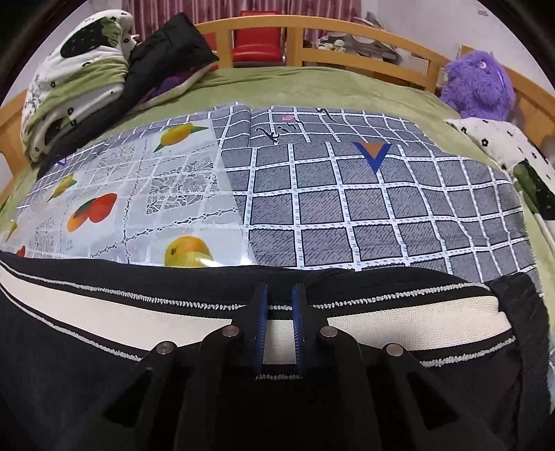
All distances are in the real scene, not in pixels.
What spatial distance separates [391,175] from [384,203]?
0.128 ft

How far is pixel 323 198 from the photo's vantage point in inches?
7.35

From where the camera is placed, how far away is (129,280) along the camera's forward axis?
0.114 metres

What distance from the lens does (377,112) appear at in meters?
0.345

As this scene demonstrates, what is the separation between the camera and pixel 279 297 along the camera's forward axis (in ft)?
0.369

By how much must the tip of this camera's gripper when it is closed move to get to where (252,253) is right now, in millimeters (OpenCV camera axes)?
(-22, -25, 24)

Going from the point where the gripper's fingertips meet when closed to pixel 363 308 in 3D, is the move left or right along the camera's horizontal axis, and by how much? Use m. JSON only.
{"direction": "right", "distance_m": 0.040}

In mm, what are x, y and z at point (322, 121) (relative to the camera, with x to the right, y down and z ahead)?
(66, -184, 303)

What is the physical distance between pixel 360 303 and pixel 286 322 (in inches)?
1.54

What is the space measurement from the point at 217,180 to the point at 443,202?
23.9 cm

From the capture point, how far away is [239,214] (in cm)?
17.8

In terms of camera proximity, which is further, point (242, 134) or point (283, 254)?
point (242, 134)

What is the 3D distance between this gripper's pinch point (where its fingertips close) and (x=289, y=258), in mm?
31

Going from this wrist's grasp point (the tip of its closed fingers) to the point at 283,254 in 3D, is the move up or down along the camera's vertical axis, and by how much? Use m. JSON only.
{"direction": "up", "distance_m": 0.024}

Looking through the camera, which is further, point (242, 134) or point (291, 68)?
point (291, 68)

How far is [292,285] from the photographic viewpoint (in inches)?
4.55

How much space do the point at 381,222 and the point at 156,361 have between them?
181 mm

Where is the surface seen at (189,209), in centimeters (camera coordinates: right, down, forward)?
(-8.4, -2.5, 18.0)

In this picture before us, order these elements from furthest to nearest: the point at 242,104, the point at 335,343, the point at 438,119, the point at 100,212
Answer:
the point at 438,119 → the point at 242,104 → the point at 100,212 → the point at 335,343

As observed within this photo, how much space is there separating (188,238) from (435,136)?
19.73 inches

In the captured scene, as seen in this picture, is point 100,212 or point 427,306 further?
point 100,212

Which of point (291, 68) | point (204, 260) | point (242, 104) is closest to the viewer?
point (204, 260)

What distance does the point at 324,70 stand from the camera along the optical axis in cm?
59.7

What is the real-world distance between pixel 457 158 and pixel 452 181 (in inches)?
1.77

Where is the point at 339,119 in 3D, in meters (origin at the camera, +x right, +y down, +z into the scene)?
(0.099, -0.198, 0.314)

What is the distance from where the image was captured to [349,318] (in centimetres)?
9.6

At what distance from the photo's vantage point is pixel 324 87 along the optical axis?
18.82 inches
